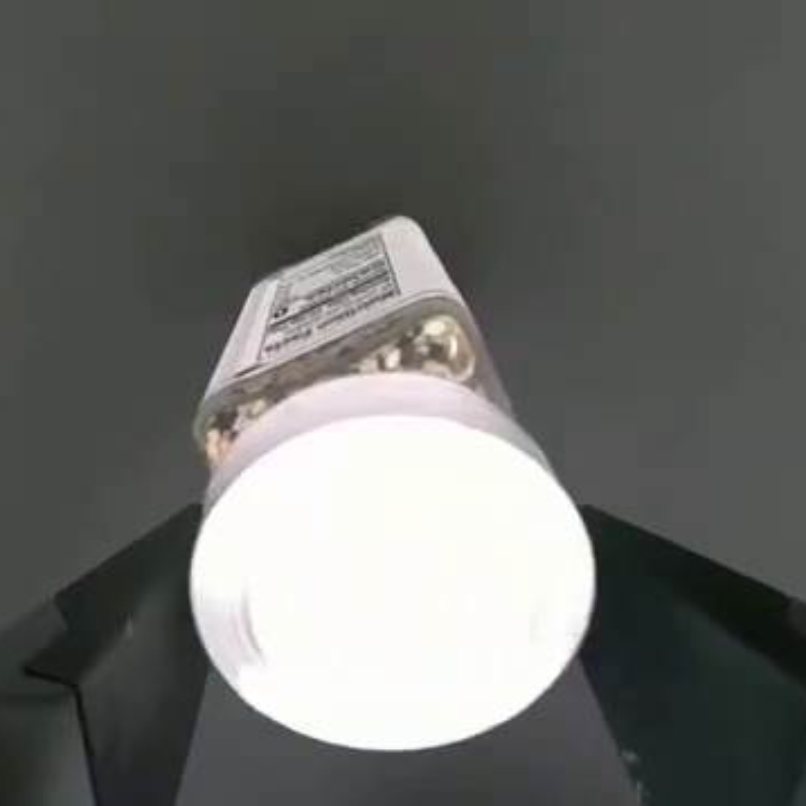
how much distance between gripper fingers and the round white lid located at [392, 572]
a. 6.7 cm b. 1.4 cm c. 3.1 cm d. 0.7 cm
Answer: c.
